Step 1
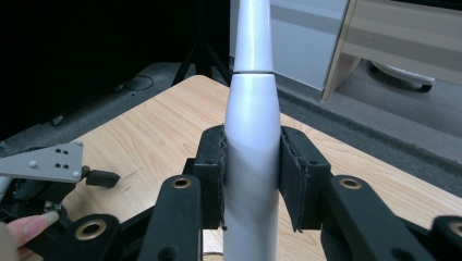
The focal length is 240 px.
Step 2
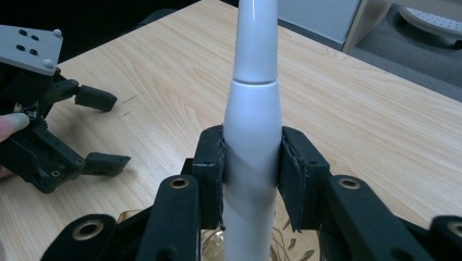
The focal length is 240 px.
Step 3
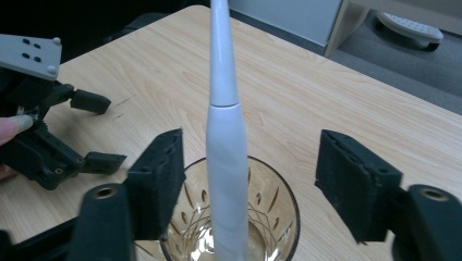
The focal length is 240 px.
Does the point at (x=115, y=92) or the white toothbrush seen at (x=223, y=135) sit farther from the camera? the point at (x=115, y=92)
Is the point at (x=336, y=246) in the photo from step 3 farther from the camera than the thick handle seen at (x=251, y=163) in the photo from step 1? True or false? true
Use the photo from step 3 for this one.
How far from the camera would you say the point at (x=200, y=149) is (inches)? about 10.7 inches
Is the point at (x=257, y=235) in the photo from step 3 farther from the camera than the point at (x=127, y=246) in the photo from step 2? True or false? true
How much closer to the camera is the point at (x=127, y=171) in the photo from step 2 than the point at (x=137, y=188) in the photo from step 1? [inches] 4.2 inches
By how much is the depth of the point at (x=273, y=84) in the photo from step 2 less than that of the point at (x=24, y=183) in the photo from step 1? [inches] 5.2 inches
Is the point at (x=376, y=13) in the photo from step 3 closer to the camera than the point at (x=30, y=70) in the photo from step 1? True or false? false
